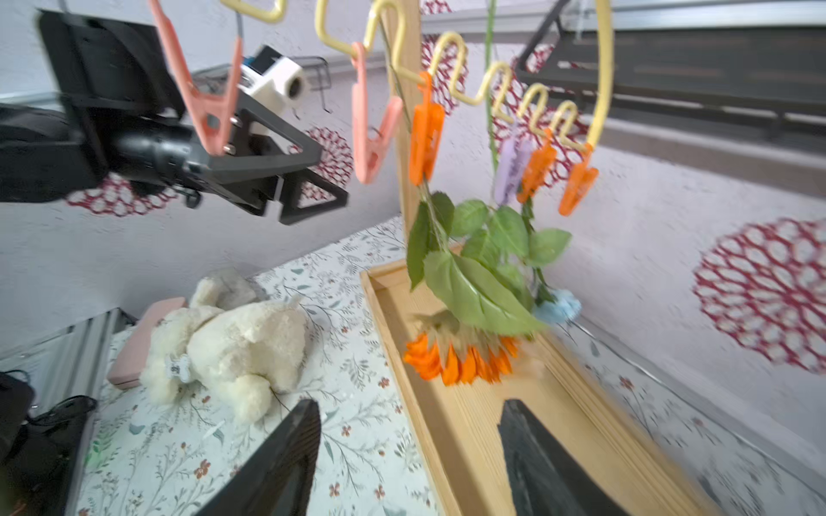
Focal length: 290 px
[request] how far ahead along the gripper direction is the green leaf at pixel 463,284
In cm, please. Return JSON.
[reply] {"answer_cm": 12.7}
[request] How much up-down offset separates the pink clothespin at pixel 204,104 from the TCP's approach line in the tool frame? In cm, please. Return JSON. Use signs: + is down.
[reply] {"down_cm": -8.5}
[request] I need the distance between the fingertips and the orange clothespin at pixel 428,113. In cm, please. Return JSON.
[reply] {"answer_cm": 18.1}
[request] In this picture, the pink clothespin at pixel 204,104 is left of the gripper or right? Return JSON.
[reply] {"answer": "left"}
[request] How far must I translate sideways so my jaws align with the green leaf at pixel 463,284? In cm, please. Return JSON. Use signs: + is right.
[reply] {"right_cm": 4.0}
[request] How far in the gripper's pointing direction does the pink clothespin at pixel 204,104 lie beyond the fingertips? In cm, please. Return JSON.
[reply] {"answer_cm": 9.6}
